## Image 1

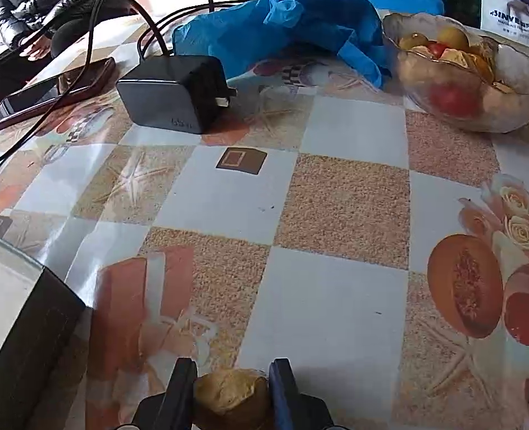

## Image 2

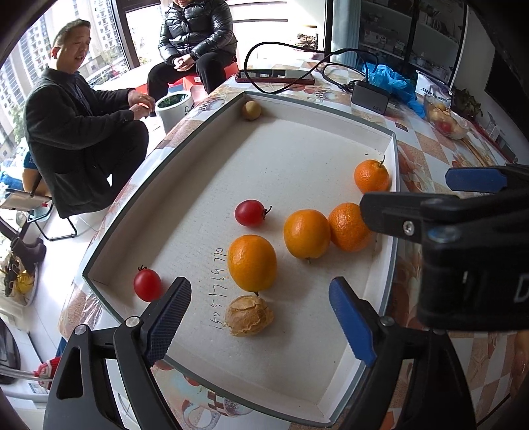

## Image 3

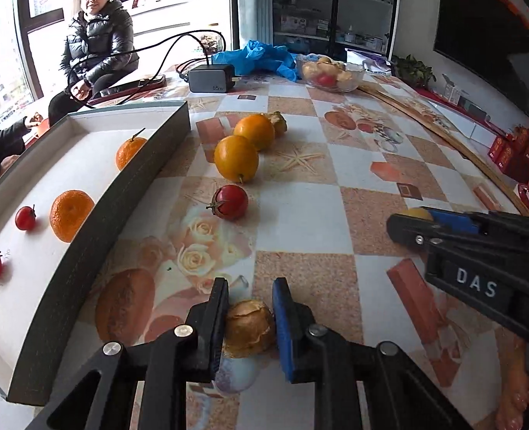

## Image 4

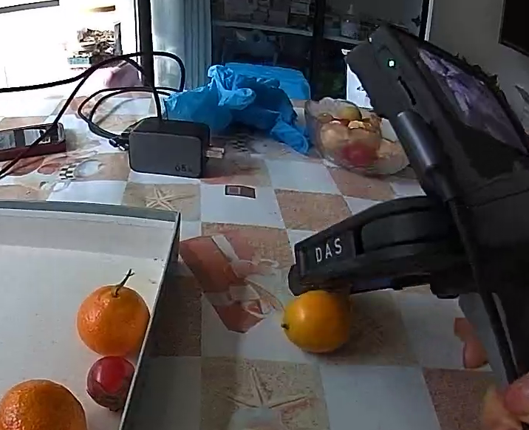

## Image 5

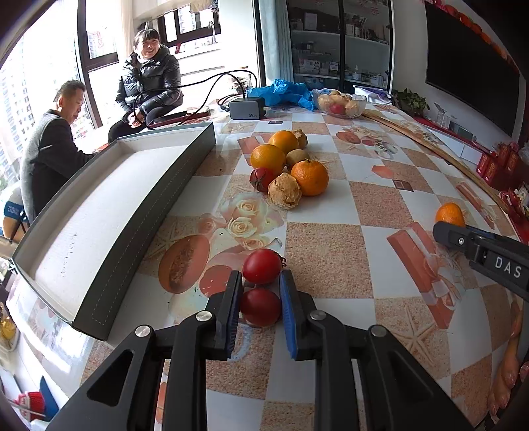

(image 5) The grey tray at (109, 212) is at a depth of 19.0 cm.
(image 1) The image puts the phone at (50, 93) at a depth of 29.9 cm.
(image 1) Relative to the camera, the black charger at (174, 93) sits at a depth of 19.7 cm.
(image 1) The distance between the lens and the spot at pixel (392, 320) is 12.9 cm.
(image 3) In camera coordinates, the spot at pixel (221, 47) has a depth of 111.0 cm.
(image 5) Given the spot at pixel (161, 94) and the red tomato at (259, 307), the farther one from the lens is the spot at pixel (161, 94).
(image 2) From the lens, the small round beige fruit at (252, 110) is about 23.4 cm away.
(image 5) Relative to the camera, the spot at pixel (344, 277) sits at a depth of 12.6 cm.
